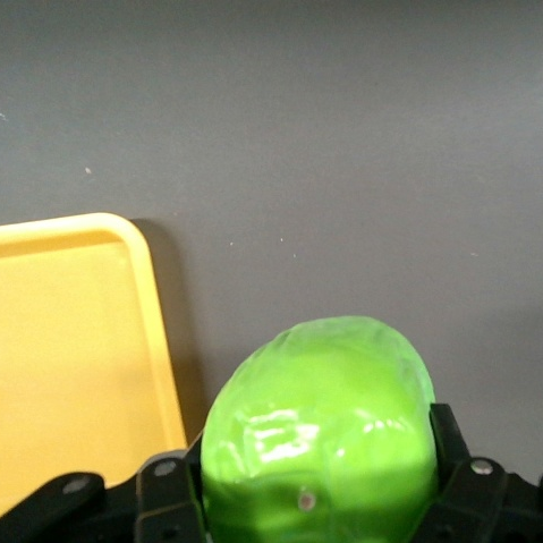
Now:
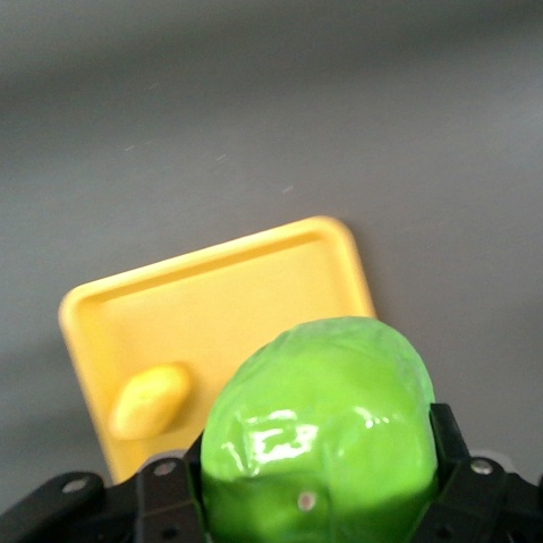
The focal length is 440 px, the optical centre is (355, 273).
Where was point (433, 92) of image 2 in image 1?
[286, 74]
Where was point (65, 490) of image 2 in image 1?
on the gripper
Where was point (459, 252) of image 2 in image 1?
[298, 280]
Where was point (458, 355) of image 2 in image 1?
hidden
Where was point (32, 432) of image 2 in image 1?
out of view
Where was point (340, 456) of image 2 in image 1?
moved
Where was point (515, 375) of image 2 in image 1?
hidden
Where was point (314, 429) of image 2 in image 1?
moved
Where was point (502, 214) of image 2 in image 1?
[356, 241]
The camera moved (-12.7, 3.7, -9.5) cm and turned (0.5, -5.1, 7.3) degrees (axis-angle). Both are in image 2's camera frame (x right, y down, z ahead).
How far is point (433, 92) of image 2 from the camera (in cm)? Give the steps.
In image 1: (286, 74)
Lens distortion: small
Without the rotation = (286, 74) rotated by (-0.5, 5.1, -7.3) degrees = (302, 89)
Parallax in x = 302 - 433 = -131 px
Pixels from centre = 302 - 355 = -53 px
Depth = (focal length · move right - pixels from centre · move ahead) / parallax = (440 · (-12.7) - (-53) · (-9.5)) / (-131) = (-5588 - 503.5) / (-131) = -6091.5 / (-131) = 46.5 cm
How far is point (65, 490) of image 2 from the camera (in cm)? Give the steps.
In image 1: it moves with the camera, so can't triangulate
Depth by eye ≈ 10.2 cm
